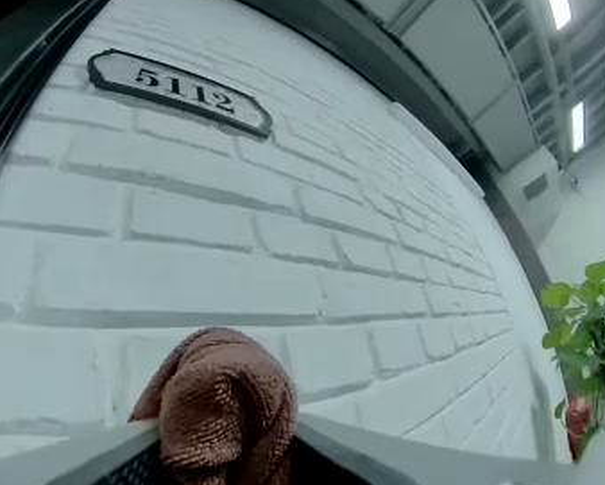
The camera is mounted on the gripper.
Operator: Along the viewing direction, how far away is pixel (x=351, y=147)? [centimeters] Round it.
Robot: In camera coordinates, pixel (x=351, y=147) has a depth of 63 cm.
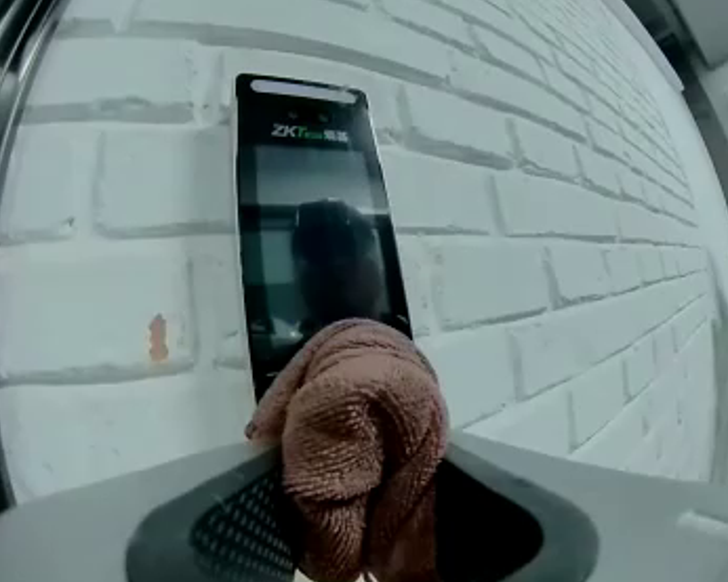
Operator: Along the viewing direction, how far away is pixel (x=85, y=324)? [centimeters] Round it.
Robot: In camera coordinates, pixel (x=85, y=324) has a depth of 11 cm.
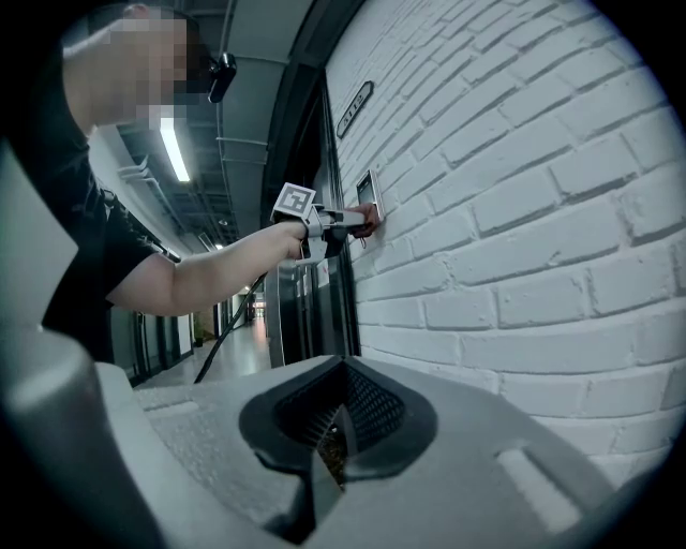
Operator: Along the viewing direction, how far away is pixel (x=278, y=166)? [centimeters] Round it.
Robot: In camera coordinates, pixel (x=278, y=166) has a depth of 223 cm.
